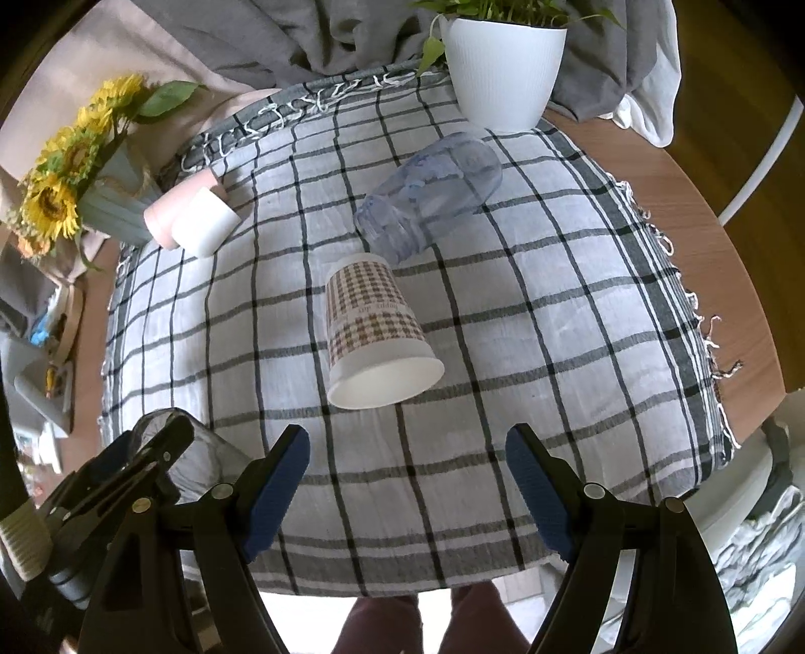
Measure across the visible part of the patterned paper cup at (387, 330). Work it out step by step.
Real size ≈ 5.8 cm
Endpoints: (327, 331), (421, 330)
Size in the image = √((421 − 327)² + (331 − 330)²) = 94 px
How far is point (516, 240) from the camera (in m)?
0.25
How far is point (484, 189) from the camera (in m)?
0.23
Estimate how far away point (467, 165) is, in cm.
21.2
